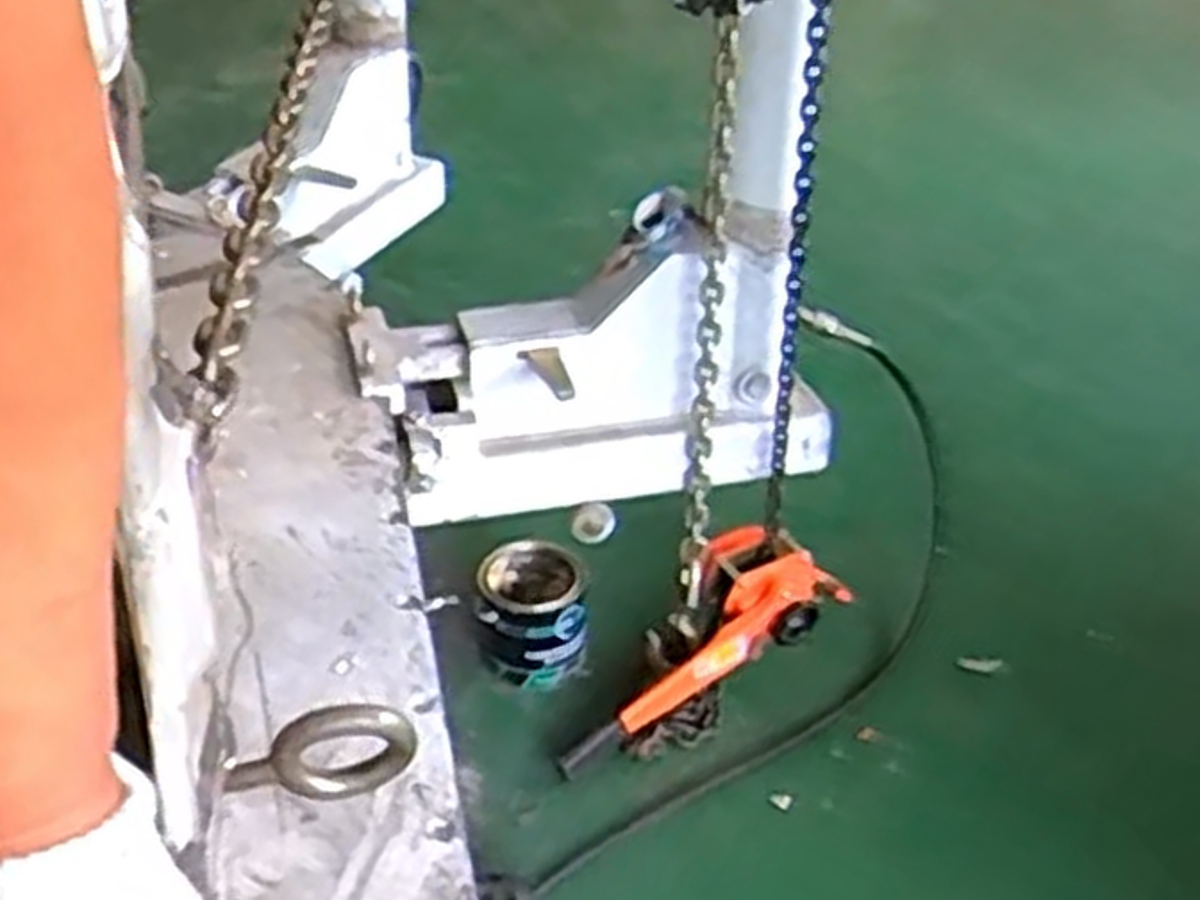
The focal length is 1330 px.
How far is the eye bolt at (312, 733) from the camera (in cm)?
64.7
